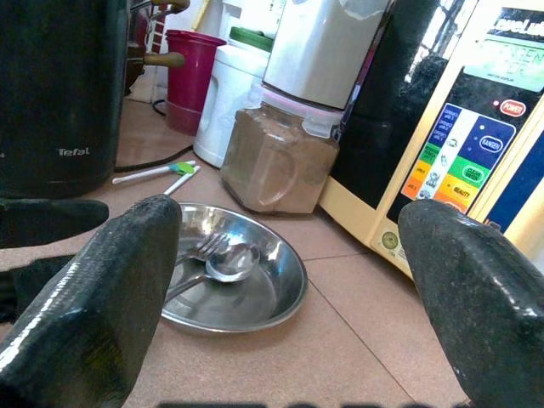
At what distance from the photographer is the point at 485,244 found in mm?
69

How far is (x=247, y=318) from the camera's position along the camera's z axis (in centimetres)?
26.2

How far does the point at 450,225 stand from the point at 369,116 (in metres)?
0.35

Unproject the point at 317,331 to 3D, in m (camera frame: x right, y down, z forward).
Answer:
(0.039, 0.110, 0.282)

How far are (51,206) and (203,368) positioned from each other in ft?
0.44

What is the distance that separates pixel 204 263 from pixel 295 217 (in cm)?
18.5

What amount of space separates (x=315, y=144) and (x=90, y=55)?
9.37 inches

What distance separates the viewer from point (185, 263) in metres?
0.29

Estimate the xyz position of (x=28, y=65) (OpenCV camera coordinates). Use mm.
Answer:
(-189, -103, 266)

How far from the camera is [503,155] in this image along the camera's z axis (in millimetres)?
291

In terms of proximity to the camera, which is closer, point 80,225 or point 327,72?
point 80,225

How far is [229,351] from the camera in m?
0.24

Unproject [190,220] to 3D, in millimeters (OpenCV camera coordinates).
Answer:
(-78, 22, 336)

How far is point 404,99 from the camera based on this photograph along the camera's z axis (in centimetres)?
36.5

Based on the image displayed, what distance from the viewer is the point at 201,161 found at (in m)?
0.53

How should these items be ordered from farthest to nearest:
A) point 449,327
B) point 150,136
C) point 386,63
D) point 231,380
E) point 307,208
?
point 150,136 → point 307,208 → point 386,63 → point 231,380 → point 449,327

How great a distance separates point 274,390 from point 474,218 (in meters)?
0.23

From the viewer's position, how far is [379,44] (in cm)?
39.8

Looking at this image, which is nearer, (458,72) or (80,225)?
(80,225)

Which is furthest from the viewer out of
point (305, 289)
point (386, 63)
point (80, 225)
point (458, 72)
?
point (386, 63)

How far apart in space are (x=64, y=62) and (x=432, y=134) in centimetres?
34.0

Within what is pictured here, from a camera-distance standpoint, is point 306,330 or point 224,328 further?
point 306,330

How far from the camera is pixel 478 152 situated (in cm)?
30.5
